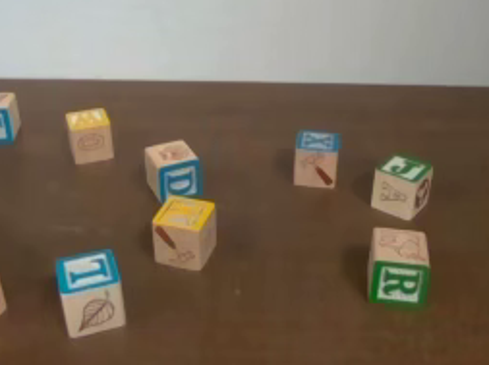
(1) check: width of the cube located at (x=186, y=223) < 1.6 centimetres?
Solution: No
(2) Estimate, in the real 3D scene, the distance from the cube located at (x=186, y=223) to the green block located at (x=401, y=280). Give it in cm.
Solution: 12.5 centimetres
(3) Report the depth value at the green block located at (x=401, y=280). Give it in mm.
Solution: 342 millimetres
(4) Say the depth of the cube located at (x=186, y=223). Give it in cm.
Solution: 36.5 centimetres
